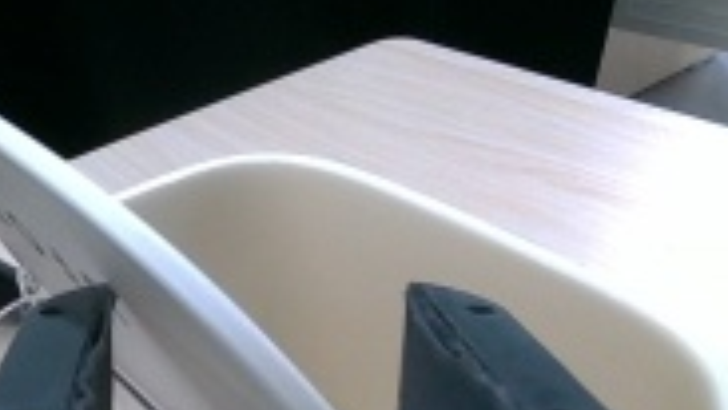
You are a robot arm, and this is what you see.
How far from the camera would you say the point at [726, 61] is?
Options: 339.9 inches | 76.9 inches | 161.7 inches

76.9 inches

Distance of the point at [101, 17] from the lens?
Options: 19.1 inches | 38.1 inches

38.1 inches

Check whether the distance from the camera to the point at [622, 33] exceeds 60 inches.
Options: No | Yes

Yes

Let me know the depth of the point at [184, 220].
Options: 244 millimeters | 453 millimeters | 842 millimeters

244 millimeters

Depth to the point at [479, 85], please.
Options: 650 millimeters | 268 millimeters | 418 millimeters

650 millimeters

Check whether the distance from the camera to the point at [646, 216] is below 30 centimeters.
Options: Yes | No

No

